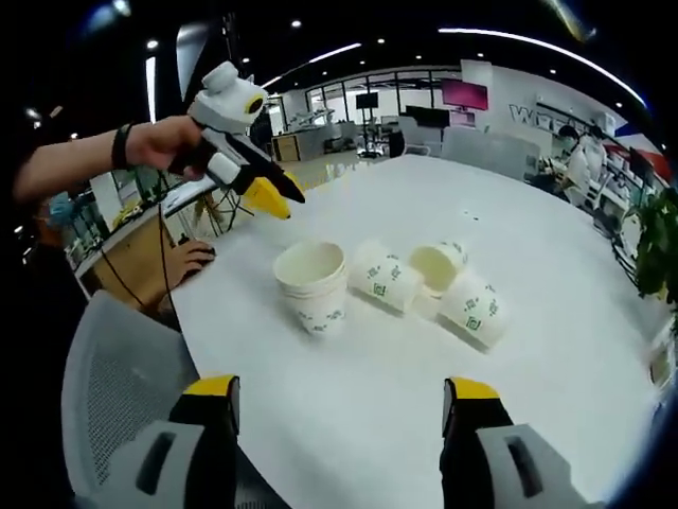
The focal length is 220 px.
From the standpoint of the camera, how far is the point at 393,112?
4.248 m

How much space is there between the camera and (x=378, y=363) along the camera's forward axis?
228mm

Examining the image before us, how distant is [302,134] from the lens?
391.8 cm

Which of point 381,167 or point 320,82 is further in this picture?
point 320,82

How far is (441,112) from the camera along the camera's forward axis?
10.122ft

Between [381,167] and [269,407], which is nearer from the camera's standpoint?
[269,407]

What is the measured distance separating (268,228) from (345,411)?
44.5cm

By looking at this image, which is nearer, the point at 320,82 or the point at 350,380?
the point at 350,380

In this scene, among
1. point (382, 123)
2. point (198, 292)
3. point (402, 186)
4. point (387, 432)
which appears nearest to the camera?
point (387, 432)

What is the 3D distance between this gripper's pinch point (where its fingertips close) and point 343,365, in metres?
0.117

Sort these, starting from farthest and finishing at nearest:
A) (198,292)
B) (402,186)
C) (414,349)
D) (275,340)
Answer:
(402,186), (198,292), (275,340), (414,349)

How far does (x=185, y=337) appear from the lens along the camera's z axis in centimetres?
27.6

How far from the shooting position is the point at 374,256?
27.4 centimetres

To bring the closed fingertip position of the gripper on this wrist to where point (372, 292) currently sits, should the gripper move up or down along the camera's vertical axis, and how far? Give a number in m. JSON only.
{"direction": "up", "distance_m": 0.026}

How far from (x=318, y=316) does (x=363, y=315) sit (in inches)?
3.16

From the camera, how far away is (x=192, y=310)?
0.323 meters

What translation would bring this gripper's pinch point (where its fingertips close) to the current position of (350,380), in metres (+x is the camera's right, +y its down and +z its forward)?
(-0.001, 0.064, 0.089)

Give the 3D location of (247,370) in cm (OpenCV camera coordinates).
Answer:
(-11.3, 12.4, 23.3)

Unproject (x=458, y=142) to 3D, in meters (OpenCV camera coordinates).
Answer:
(0.574, -0.616, 0.839)

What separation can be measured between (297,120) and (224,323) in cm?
515.6

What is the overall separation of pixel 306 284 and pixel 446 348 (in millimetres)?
177

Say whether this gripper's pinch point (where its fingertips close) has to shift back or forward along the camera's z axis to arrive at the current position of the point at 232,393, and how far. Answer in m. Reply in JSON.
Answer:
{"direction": "back", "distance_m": 0.048}

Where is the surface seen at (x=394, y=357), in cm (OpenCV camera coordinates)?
(6.1, 10.0, 23.1)

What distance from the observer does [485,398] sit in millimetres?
68

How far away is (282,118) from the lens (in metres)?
4.894

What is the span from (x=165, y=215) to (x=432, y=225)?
597mm

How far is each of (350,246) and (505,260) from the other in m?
0.300
